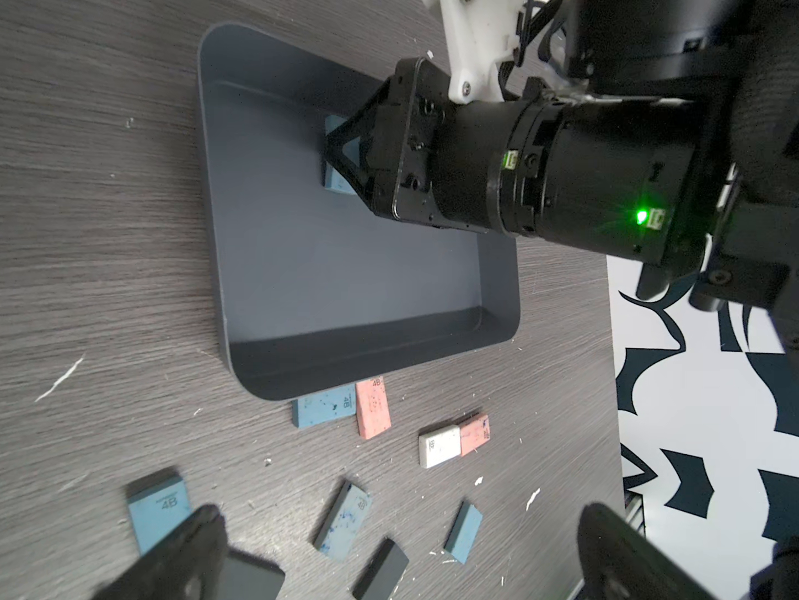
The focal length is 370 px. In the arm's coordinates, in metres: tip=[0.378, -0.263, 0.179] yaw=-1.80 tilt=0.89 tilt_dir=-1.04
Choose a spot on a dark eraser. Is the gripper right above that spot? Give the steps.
Dark eraser: pixel (380, 580)
Where the gripper would land: (212, 433)
Error right in the picture ≈ 0.122 m
Error up in the picture ≈ -0.116 m
Picture right, in the arm's axes = (cos(yaw), sin(yaw)) = (cos(-1.80), sin(-1.80)) = (-0.227, -0.974)
Picture up, in the arm's axes = (-sin(yaw), cos(yaw)) = (0.974, -0.227)
Move = error right * picture right + error up * picture up = 0.122 * (-0.227, -0.974) + (-0.116) * (0.974, -0.227) = (-0.141, -0.092) m
Target = tip + move = (0.378, -0.263) + (-0.141, -0.092) = (0.237, -0.355) m
Length of the move = sqrt((-0.141)^2 + (-0.092)^2) = 0.168 m
Lined up (within 0.02 m)? 0.168 >= 0.02, so no
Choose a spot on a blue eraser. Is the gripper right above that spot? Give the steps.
Blue eraser: pixel (468, 522)
Where the gripper would land: (212, 433)
Error right in the picture ≈ 0.229 m
Error up in the picture ≈ -0.106 m
Picture right, in the arm's axes = (cos(yaw), sin(yaw)) = (cos(-1.80), sin(-1.80)) = (-0.227, -0.974)
Picture up, in the arm's axes = (-sin(yaw), cos(yaw)) = (0.974, -0.227)
Move = error right * picture right + error up * picture up = 0.229 * (-0.227, -0.974) + (-0.106) * (0.974, -0.227) = (-0.155, -0.199) m
Target = tip + move = (0.378, -0.263) + (-0.155, -0.199) = (0.223, -0.462) m
Length of the move = sqrt((-0.155)^2 + (-0.199)^2) = 0.252 m
Lined up (within 0.02 m)? 0.252 >= 0.02, so no
